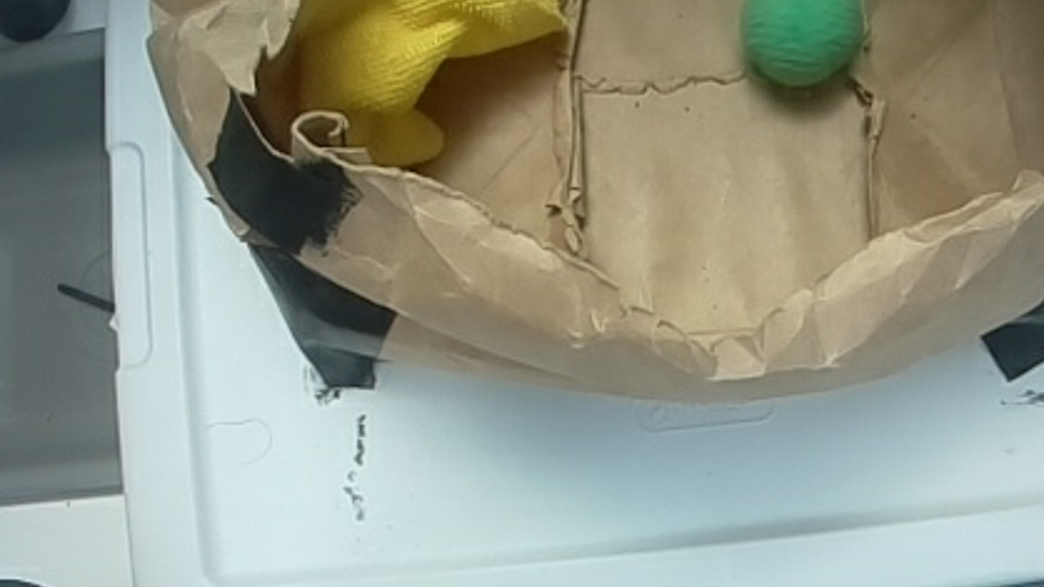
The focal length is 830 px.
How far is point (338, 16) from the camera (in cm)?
24.5
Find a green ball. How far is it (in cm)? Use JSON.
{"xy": [802, 21], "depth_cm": 27.9}
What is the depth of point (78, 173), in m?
0.324
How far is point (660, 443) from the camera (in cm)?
29.4
